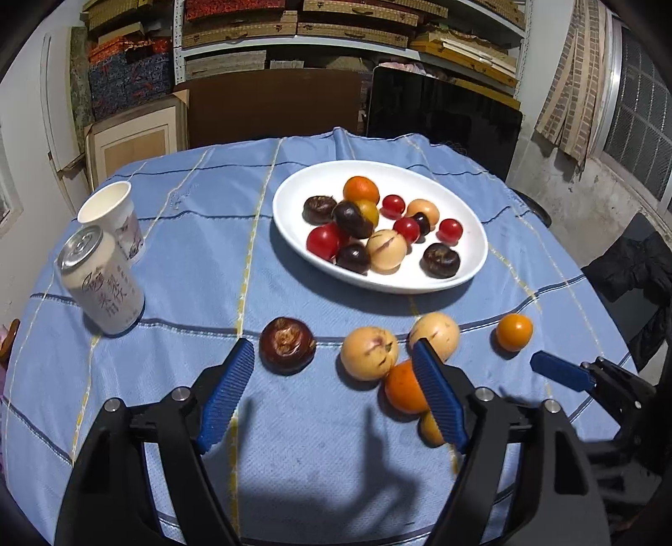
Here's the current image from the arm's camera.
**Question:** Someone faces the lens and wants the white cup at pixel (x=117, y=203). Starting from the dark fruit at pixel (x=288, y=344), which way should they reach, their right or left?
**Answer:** Right

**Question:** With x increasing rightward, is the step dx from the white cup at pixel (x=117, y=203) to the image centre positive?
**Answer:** Yes

